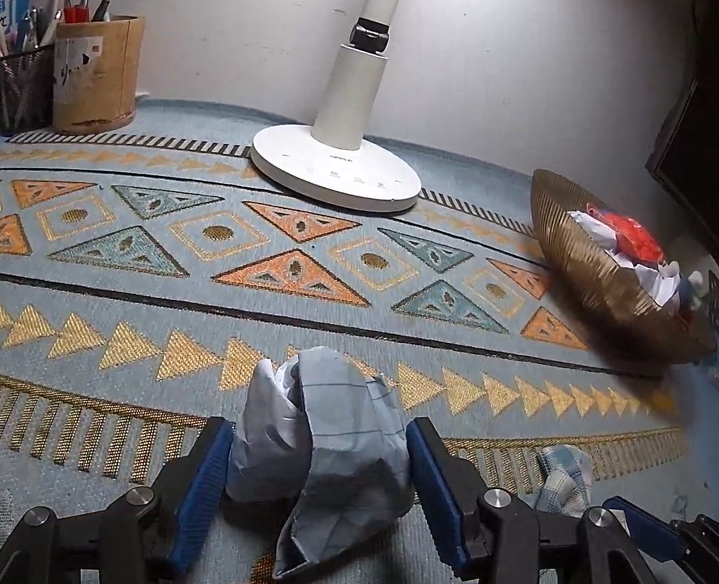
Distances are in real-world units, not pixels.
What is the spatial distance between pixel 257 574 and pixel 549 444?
0.16m

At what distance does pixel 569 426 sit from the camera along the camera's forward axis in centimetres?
18.7

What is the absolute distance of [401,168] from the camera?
345 millimetres

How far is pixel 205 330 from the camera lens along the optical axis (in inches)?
6.06

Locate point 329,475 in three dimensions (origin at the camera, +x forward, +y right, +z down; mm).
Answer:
(84, -7, 45)

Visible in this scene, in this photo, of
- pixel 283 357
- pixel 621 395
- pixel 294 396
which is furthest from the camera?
pixel 621 395

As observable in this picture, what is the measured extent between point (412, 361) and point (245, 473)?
0.11 m

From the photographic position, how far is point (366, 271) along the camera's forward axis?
0.23 metres

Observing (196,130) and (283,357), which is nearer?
(283,357)

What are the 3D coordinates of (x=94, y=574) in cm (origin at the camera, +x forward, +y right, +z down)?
(6.6, -7.9, 8.5)

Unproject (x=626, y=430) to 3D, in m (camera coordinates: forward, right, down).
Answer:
(0.205, 0.199, 0.092)

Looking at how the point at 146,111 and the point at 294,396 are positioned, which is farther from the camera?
the point at 146,111

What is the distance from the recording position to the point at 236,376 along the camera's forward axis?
0.14m

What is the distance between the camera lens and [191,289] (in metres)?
0.17

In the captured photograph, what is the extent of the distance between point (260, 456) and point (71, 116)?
0.36 meters

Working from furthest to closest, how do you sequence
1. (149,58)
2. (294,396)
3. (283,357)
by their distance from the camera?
(149,58) > (283,357) > (294,396)

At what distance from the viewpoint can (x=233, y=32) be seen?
1.005 ft

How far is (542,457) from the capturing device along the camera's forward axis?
0.534 ft

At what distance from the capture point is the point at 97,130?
0.27 metres

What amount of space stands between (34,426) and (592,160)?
0.62m

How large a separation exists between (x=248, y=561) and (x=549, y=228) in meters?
0.31

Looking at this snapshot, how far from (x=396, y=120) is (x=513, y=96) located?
0.15 metres

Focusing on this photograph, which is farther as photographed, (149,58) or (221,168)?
(149,58)
